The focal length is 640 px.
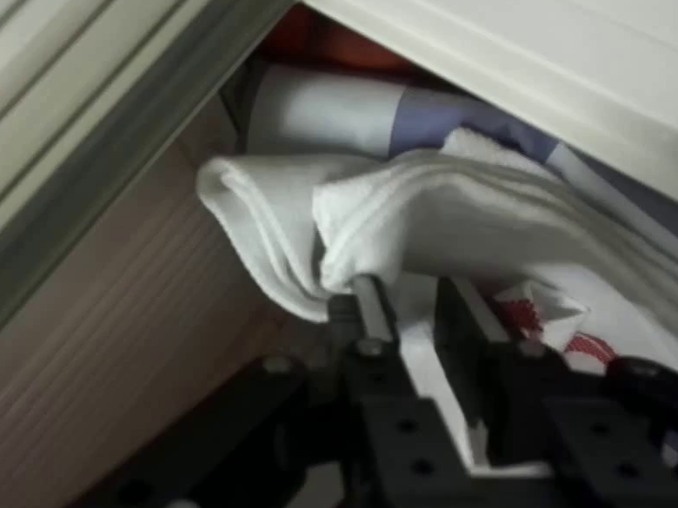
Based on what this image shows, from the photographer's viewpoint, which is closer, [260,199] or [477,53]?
[477,53]

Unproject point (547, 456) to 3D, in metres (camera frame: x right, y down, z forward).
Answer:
(0.034, 0.033, 0.108)

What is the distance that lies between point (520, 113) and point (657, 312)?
0.066m

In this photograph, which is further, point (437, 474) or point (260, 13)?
point (260, 13)

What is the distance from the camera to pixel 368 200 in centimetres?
16.1

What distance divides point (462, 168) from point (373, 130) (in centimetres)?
3.0

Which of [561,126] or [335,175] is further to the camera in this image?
[335,175]

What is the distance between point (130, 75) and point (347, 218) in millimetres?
64

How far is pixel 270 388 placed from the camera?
113 mm

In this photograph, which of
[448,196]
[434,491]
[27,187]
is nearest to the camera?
[434,491]

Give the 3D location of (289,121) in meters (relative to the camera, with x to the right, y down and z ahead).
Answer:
(-0.015, -0.040, 0.189)

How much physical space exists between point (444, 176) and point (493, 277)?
0.039m

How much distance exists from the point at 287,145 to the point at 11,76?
95mm

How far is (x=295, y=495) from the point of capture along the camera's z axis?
12.1cm

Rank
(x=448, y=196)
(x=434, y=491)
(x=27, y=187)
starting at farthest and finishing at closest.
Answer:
(x=448, y=196)
(x=27, y=187)
(x=434, y=491)

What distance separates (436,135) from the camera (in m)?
0.169

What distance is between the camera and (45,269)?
129 mm

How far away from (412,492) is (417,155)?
9.9 centimetres

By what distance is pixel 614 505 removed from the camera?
0.084 m

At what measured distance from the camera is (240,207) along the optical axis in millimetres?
175

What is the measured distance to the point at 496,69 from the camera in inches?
5.22

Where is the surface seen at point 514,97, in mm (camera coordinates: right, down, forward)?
(36, -32, 134)

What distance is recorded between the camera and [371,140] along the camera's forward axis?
178mm
